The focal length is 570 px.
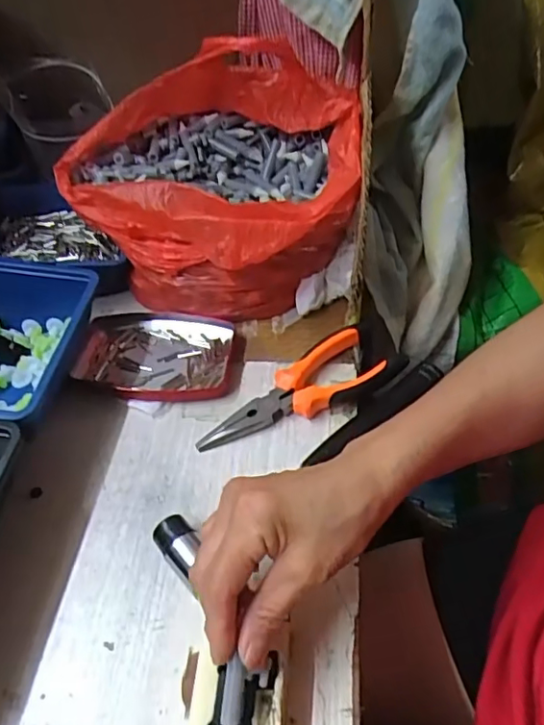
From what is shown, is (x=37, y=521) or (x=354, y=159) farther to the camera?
(x=354, y=159)

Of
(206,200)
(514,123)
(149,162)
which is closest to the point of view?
(206,200)

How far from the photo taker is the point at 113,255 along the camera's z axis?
1.688 ft

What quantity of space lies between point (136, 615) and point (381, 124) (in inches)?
17.51

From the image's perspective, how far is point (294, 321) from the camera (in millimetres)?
481

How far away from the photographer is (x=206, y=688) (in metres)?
0.287

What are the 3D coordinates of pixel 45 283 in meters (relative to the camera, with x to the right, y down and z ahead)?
(-0.178, -0.062, 0.450)

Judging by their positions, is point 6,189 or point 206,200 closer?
point 206,200

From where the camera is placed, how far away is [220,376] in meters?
0.448

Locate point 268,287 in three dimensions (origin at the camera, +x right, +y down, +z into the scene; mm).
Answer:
(-3, -60, 462)

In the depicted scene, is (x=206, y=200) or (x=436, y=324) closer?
(x=206, y=200)

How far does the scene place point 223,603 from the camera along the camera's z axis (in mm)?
259

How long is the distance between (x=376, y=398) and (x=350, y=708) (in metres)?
0.201

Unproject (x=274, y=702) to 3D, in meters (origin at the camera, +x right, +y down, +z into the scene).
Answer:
(0.001, 0.164, 0.277)

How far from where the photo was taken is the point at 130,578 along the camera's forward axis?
0.343 metres

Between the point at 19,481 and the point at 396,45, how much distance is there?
1.499ft

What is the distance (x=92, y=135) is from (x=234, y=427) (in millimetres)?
284

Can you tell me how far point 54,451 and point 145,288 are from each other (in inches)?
5.97

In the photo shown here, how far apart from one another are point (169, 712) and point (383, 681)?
20.3 centimetres

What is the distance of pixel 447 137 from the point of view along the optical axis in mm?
517

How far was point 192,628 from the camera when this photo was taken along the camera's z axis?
12.72 inches

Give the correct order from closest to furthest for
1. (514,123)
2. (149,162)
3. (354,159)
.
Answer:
(354,159), (149,162), (514,123)

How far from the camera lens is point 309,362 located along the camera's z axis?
42.9 centimetres
